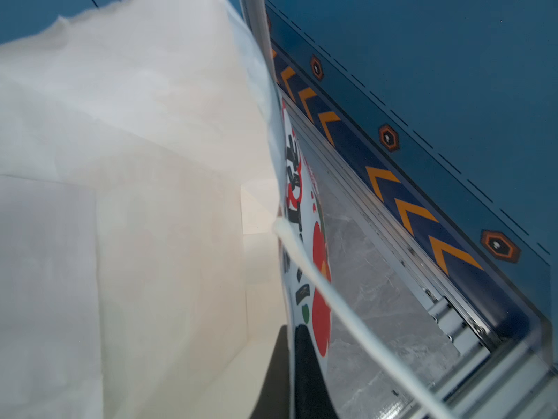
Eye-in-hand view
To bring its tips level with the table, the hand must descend 306mm.
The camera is 413mm above the table.
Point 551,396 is 0mm above the table.
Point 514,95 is 251mm above the table.
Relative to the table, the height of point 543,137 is 238mm.
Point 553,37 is 294mm above the table.
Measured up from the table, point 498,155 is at 199mm.
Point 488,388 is 0mm above the table.
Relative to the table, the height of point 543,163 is 220mm.
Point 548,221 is 180mm above the table.
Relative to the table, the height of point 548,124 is 248mm.
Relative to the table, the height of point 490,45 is 273mm.
